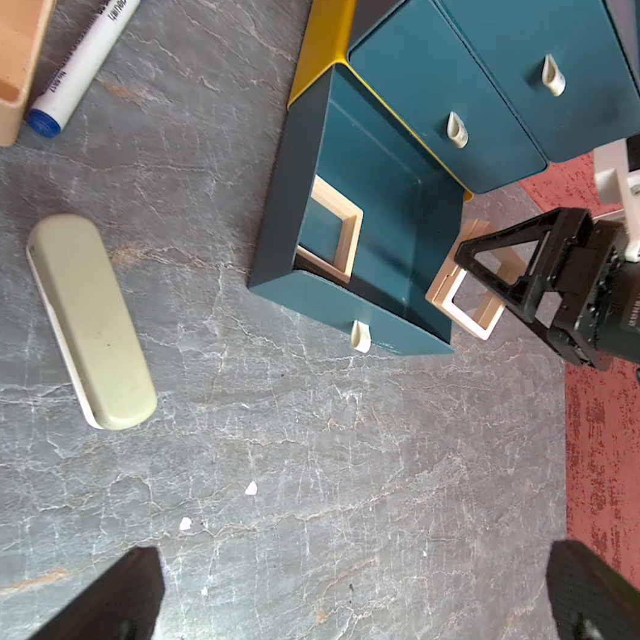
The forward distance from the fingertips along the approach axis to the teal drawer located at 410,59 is 11 inches.
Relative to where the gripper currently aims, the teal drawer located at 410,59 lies 2 inches right and 5 inches up.
